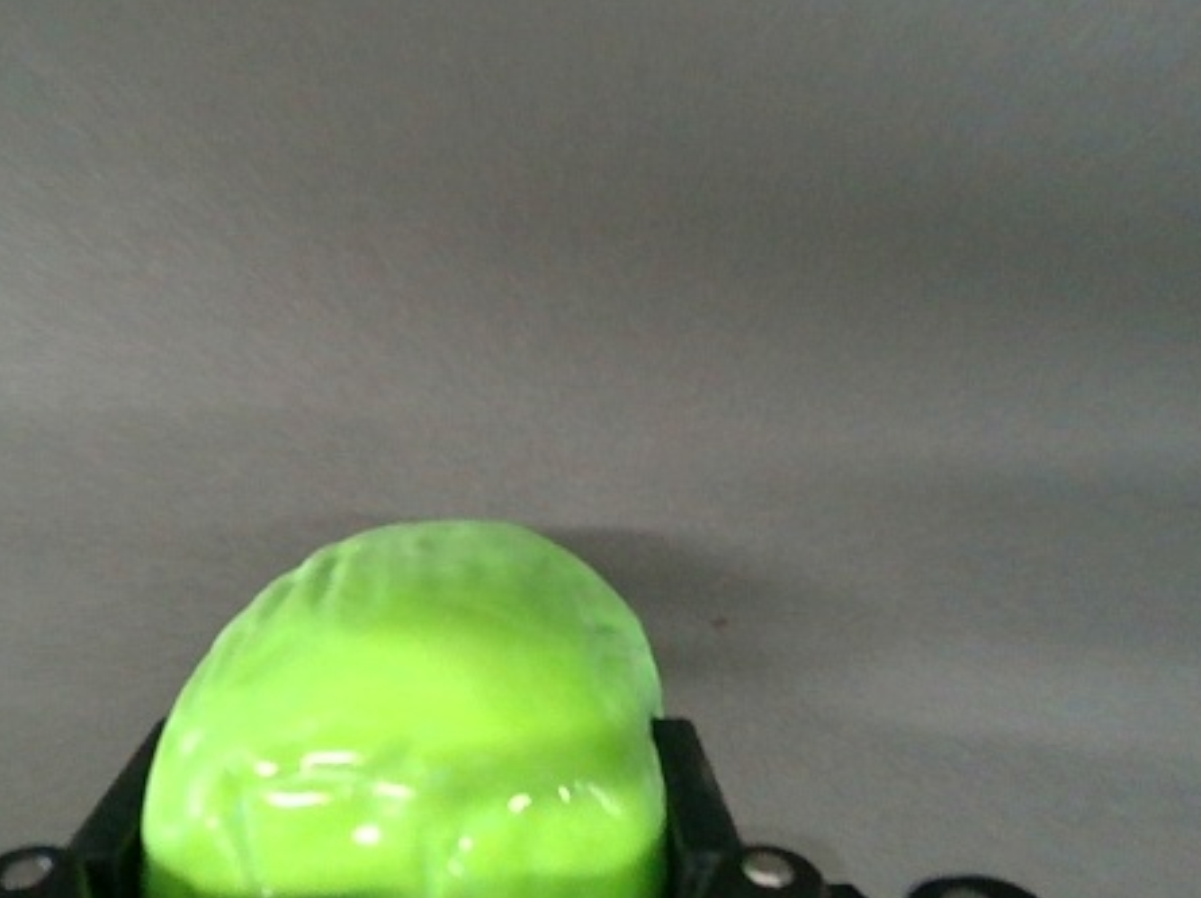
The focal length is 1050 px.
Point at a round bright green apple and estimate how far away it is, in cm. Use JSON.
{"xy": [400, 826], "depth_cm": 10.6}
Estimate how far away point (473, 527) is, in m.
0.143
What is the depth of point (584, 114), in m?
0.182
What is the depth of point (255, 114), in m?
0.185
